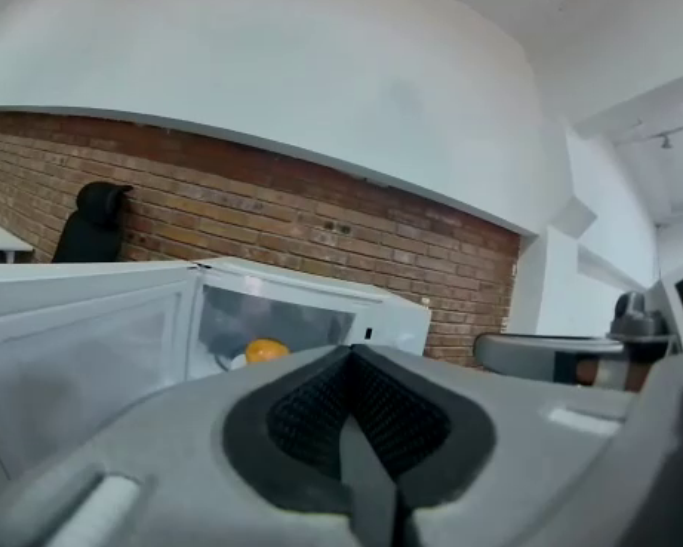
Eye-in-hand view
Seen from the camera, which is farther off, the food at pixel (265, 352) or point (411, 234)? My answer is point (411, 234).
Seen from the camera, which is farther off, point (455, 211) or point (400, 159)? My answer is point (455, 211).
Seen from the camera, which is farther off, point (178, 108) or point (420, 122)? My answer is point (420, 122).
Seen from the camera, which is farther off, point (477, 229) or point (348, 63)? My answer is point (477, 229).
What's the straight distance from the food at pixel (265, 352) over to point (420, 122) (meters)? It comes to 0.997 m.
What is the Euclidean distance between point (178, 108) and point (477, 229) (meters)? About 1.477 m, straight-line.
